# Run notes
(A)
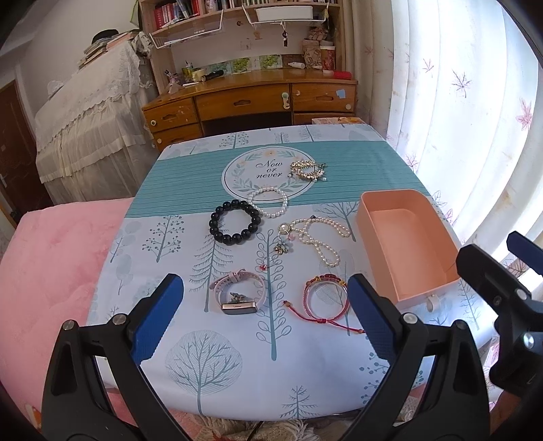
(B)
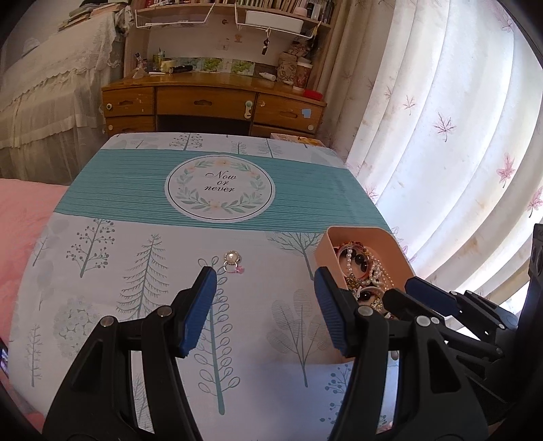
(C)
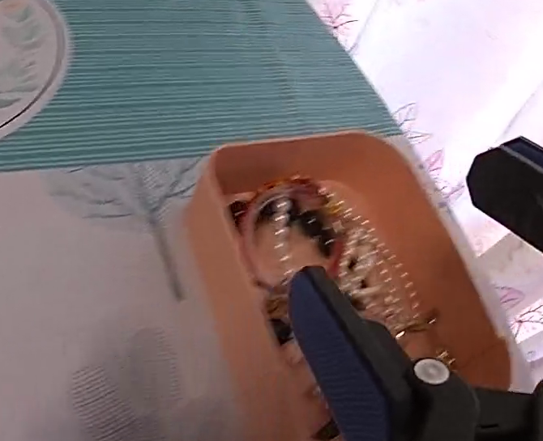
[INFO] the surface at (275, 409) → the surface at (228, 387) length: 1.5 inches
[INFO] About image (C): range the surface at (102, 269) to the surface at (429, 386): 7.2 inches
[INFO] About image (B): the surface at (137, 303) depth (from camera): 7.4 inches
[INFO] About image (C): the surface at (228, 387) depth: 8.9 inches
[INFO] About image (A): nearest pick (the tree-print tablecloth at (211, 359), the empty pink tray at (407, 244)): The tree-print tablecloth
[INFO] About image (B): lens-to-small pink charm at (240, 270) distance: 9.9 inches
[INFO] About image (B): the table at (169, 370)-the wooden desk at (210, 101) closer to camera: The table
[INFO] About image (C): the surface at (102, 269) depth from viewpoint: 9.0 inches
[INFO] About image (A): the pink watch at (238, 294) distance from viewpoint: 9.6 inches
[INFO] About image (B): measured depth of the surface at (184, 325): 2.7 inches
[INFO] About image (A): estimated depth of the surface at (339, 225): 12.2 inches
